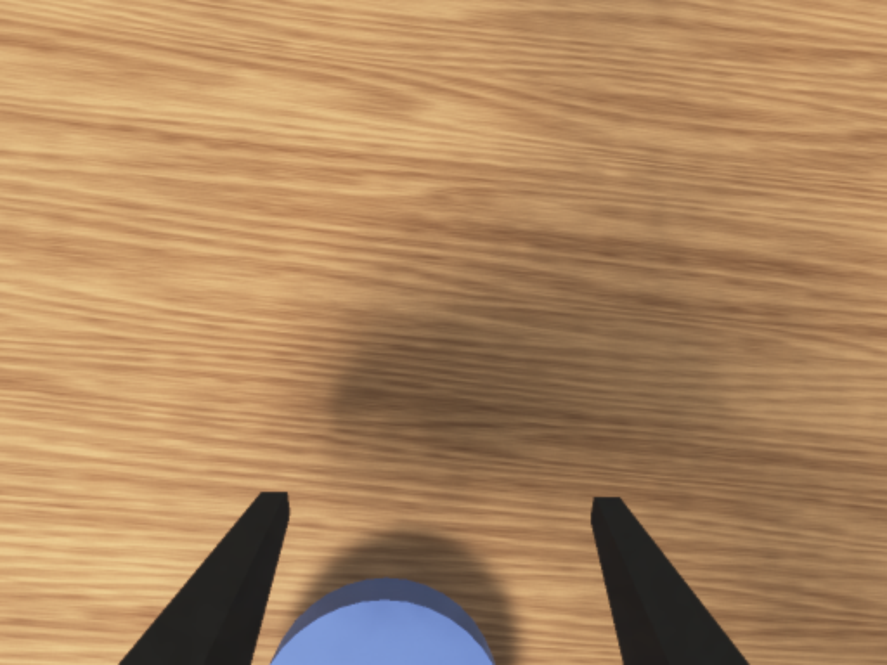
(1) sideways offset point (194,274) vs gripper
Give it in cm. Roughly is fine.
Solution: left: 8 cm
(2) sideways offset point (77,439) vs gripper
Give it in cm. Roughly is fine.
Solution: left: 11 cm
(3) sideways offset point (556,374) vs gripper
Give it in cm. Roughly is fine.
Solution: right: 4 cm
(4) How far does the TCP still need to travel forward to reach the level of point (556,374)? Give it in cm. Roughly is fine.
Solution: around 5 cm
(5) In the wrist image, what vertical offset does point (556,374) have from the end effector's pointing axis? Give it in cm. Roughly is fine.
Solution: up: 1 cm
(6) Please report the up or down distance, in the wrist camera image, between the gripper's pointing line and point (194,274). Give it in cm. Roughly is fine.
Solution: up: 4 cm
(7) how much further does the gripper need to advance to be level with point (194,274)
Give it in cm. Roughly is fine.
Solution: around 6 cm
